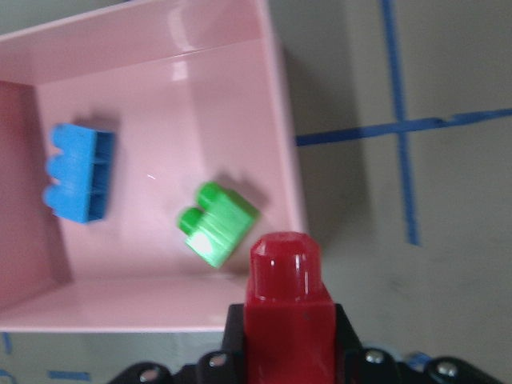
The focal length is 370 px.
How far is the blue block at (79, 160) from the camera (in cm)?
36.6
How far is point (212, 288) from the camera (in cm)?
34.8
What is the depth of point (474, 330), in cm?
32.3
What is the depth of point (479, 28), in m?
0.295
